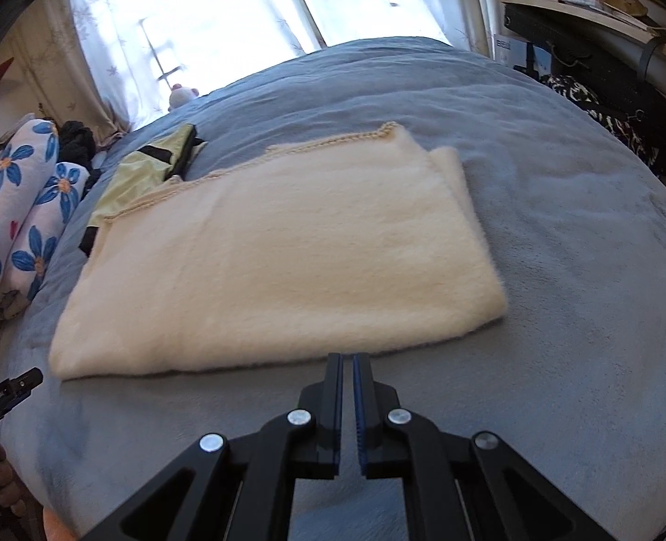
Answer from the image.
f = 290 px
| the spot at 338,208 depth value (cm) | 25 |
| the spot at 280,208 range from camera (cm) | 27 |
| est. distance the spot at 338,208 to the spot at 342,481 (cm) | 22 |
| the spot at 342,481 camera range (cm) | 13 |
